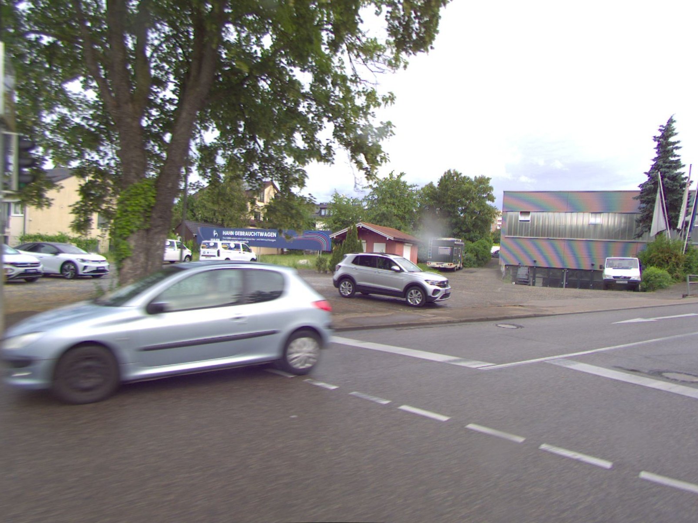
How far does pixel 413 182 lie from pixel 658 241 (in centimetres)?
3538

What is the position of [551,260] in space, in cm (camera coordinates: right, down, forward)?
(1920, -8, 4143)

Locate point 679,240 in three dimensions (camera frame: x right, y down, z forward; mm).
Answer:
(24077, -1491, 32013)

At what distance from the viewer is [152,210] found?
927 cm

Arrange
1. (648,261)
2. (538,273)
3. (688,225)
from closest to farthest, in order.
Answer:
1. (648,261)
2. (688,225)
3. (538,273)

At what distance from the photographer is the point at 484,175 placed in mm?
62698

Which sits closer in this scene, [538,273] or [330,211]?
[538,273]

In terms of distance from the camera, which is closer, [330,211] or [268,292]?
[268,292]

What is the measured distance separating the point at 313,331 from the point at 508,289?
56.2ft

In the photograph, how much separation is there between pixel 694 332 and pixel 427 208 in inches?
2214

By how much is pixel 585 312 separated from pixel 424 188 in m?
52.8

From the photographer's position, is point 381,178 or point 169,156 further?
point 381,178

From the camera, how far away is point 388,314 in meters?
10.6

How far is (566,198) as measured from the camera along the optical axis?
1612 inches

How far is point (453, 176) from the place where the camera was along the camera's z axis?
65661 mm

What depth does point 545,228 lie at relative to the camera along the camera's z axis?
4176 centimetres

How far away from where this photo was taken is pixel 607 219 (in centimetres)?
3979

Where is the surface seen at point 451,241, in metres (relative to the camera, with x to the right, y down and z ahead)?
(8.96, -1.67, 38.04)

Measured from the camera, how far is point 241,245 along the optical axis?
107 ft

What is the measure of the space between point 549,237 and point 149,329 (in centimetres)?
4275

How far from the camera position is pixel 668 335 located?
30.1 ft

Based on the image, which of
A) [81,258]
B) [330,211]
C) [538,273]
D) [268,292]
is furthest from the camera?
[330,211]

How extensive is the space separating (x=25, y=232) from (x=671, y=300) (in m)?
40.8
